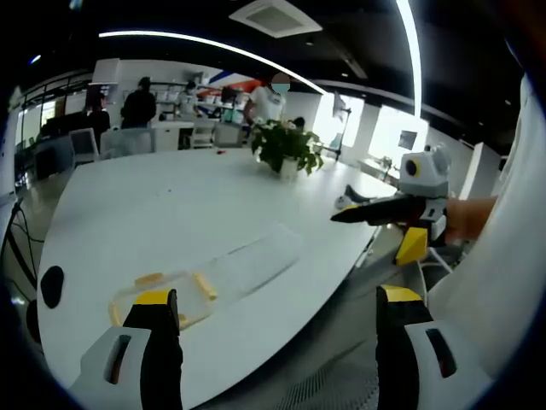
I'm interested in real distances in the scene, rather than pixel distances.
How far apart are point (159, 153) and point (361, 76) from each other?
5.185 metres

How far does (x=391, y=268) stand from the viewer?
0.917 feet

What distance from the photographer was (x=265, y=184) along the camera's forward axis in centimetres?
81.4

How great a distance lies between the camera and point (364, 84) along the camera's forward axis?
387.7 centimetres

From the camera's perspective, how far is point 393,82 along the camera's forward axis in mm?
3213

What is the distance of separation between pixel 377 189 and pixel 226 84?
554.3cm

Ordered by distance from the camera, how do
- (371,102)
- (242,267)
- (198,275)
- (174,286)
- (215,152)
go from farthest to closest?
(371,102) → (215,152) → (242,267) → (198,275) → (174,286)

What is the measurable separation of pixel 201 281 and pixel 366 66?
513.8 centimetres

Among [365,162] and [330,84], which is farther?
[330,84]

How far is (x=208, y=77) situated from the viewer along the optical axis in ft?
13.418

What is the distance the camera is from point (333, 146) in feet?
7.564

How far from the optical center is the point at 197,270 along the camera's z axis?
1.059ft

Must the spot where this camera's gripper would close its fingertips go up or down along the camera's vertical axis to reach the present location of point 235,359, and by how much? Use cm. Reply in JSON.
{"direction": "down", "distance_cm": 17.4}

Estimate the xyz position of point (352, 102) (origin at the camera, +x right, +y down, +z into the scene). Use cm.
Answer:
(242.8, -331.4, 481.9)

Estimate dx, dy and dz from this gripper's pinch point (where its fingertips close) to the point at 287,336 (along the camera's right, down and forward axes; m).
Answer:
(0.020, 0.165, 0.120)

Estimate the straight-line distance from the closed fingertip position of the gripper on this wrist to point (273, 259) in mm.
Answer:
295

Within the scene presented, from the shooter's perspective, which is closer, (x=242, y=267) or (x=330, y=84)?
(x=242, y=267)

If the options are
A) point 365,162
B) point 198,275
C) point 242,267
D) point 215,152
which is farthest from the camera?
point 365,162

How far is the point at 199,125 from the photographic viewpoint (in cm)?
267.3

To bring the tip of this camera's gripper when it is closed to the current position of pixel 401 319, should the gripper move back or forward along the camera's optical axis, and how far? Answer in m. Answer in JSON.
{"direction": "back", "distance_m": 0.066}

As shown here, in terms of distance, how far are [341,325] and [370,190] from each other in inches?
45.78

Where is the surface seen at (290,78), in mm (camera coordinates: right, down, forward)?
(452, -4480, 5234)

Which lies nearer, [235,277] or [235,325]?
[235,325]

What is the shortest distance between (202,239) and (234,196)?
0.865 feet

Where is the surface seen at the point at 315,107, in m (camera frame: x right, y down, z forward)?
(1.325, -3.464, 5.631)

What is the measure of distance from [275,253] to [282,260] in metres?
0.029

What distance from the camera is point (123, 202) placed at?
425 millimetres
